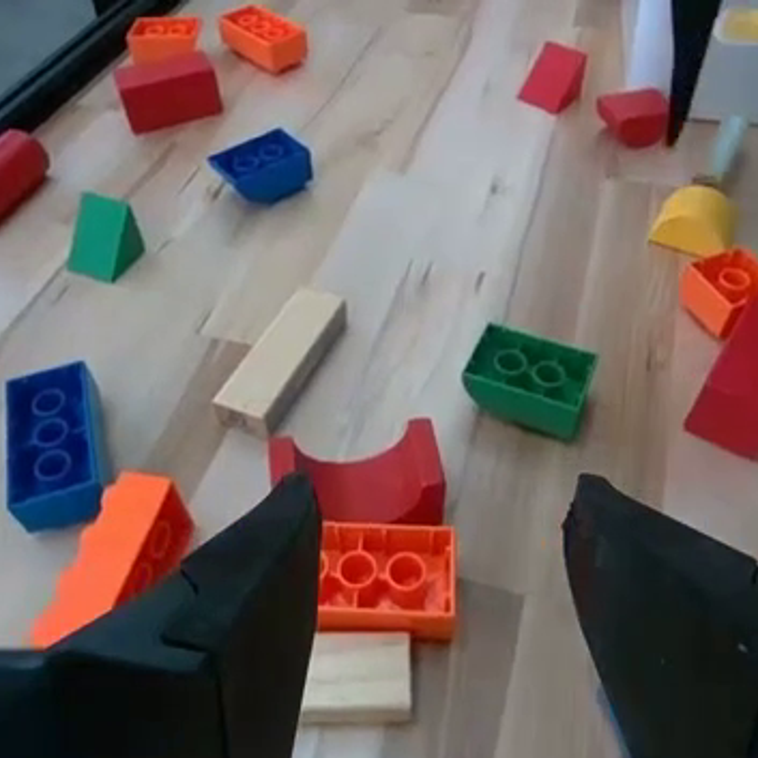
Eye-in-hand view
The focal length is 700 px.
**Nudging the orange oblong brick seen at [724, 280] sideways with fingers on its right side in the camera's view: away from the gripper or toward the gripper?**
toward the gripper

**Should I advise someone starting from the orange oblong brick seen at [724, 280] to search to the right in the image for the orange block seen at [385, 587]?**
no

**If rows were numbered upward starting from the bottom edge, which of the orange block seen at [385, 587] or the orange oblong brick seen at [724, 280] would be in a higher-numbered row?**
the orange oblong brick

